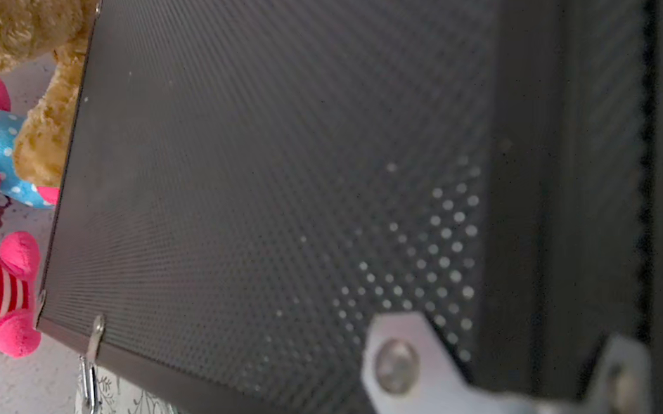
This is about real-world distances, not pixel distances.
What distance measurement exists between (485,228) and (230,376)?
0.053 meters

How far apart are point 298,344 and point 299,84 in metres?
0.044

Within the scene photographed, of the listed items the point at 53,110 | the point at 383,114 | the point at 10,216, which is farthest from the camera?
the point at 10,216

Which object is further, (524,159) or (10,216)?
(10,216)

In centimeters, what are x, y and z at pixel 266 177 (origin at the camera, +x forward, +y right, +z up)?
(9.1, -1.3, 0.5)

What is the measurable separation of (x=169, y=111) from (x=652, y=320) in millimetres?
129

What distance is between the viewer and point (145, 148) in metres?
0.157

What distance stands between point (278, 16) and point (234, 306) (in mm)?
57

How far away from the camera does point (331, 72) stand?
0.270ft

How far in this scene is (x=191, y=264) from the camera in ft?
0.352

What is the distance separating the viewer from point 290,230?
0.080 metres

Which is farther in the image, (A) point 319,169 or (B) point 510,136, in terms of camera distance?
(A) point 319,169

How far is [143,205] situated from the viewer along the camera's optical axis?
0.145m

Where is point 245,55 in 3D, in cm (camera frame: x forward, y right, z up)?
(11.1, -2.0, 3.2)

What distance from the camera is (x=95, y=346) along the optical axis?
152mm

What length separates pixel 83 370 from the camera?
353mm

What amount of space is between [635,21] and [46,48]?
0.378 metres

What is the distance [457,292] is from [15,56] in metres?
0.359

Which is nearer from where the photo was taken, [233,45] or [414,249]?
[414,249]

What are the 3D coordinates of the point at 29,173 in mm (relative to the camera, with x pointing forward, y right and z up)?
(351, -239, 24)

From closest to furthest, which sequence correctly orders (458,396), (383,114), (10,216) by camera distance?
(458,396), (383,114), (10,216)

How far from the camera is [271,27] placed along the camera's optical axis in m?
0.104

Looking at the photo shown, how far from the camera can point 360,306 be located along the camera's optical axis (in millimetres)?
64
